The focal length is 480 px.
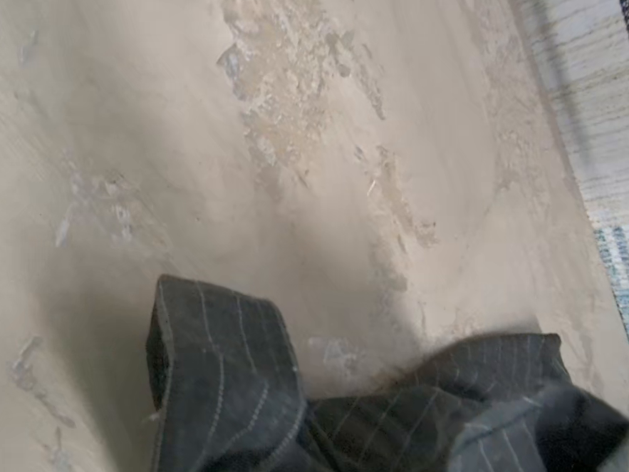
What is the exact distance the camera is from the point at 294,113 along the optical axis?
26.4 cm

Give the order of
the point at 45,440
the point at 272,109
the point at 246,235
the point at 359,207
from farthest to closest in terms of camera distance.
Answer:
the point at 359,207 > the point at 272,109 > the point at 246,235 > the point at 45,440

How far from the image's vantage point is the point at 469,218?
384 millimetres

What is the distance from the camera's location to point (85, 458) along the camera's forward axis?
15.5 cm

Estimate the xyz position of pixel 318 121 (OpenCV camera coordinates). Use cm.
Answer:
(-0.1, -5.8, 27.8)

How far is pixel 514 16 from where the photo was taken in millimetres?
480

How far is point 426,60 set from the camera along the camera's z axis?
0.368 meters

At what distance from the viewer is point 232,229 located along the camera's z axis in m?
0.222

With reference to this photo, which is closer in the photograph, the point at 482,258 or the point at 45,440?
the point at 45,440

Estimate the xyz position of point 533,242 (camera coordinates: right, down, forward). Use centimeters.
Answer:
(16.1, 0.6, 45.4)

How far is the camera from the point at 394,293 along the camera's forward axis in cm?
30.8

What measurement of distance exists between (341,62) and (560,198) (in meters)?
0.283

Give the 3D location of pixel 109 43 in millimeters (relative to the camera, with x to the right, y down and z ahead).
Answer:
(-84, -75, 186)

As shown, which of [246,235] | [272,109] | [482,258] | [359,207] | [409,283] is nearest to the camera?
[246,235]

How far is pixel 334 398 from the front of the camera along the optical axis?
0.257 meters

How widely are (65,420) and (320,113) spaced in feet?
0.653

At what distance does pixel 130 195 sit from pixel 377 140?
0.174 metres

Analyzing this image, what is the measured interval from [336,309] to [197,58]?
0.140 m

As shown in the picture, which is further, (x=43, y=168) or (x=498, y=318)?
(x=498, y=318)

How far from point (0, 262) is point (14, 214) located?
0.055 ft

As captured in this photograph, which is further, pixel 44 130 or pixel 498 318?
pixel 498 318

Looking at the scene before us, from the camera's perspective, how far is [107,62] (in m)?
0.184

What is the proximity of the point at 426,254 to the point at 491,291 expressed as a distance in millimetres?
79
